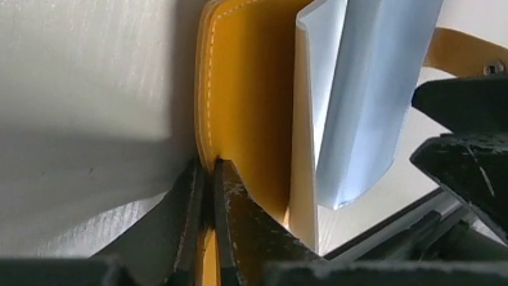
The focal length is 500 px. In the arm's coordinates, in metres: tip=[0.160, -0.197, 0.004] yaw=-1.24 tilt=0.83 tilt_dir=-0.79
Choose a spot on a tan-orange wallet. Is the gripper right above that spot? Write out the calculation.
Tan-orange wallet: at (243, 112)
Where the gripper would land: (204, 164)
Offset right in the image ≈ 0.010 m
Offset up in the image ≈ 0.017 m
Image right, in the arm's axes = (cos(yaw), sin(yaw)) = (cos(-1.24), sin(-1.24)) = (0.325, -0.946)
Image up, in the arm's axes = (-sin(yaw), cos(yaw)) = (0.946, 0.325)
Move = offset right · image right + offset up · image up = 0.010 · (0.325, -0.946) + 0.017 · (0.946, 0.325) = (0.019, -0.004) m
Goal = tip + move = (0.160, -0.197) + (0.019, -0.004) = (0.179, -0.201) m
Distance to move = √(0.019² + (-0.004)²) = 0.019 m
Lined up (within 0.02 m)? 0.019 < 0.02, so yes
